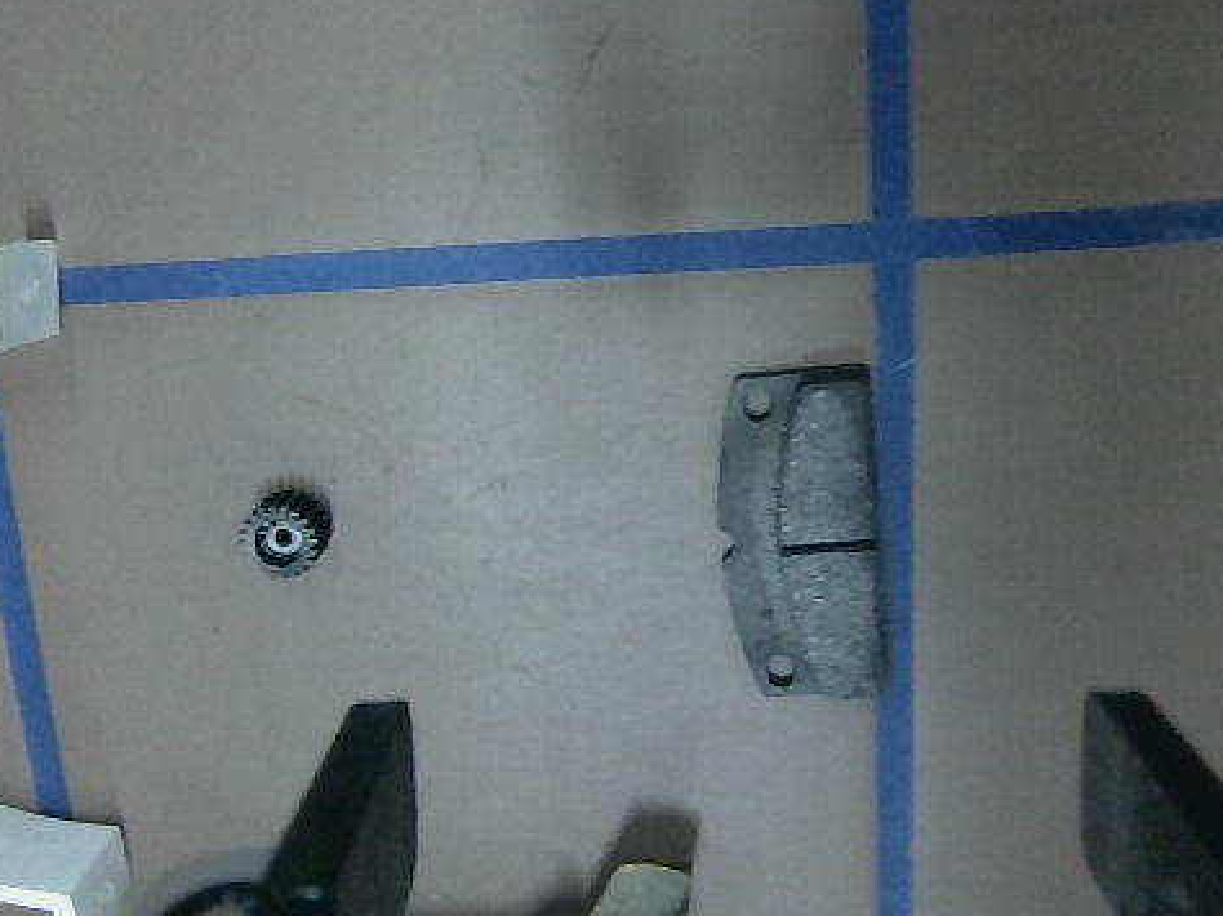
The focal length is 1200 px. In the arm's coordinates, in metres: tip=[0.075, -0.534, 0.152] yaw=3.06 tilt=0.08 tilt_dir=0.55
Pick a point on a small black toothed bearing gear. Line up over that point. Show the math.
Small black toothed bearing gear: pixel (285, 530)
Going straight down, the gripper lands at: (741, 421)
Offset right in the picture: about -0.126 m
Offset up in the picture: about -0.030 m
Picture right, in the arm's axes = (cos(yaw), sin(yaw)) = (cos(3.06), sin(3.06)) = (-0.997, 0.082)
Picture up, in the arm's axes = (-sin(yaw), cos(yaw)) = (-0.082, -0.997)
Move = offset right * picture right + offset up * picture up = -0.126 * (-0.997, 0.082) + (-0.030) * (-0.082, -0.997) = (0.128, 0.020) m
Target = tip + move = (0.075, -0.534) + (0.128, 0.020) = (0.203, -0.514) m
Length of the move = sqrt(0.128^2 + 0.020^2) = 0.130 m
Lined up before moving (within 0.02 m)? 0.130 >= 0.02, so no
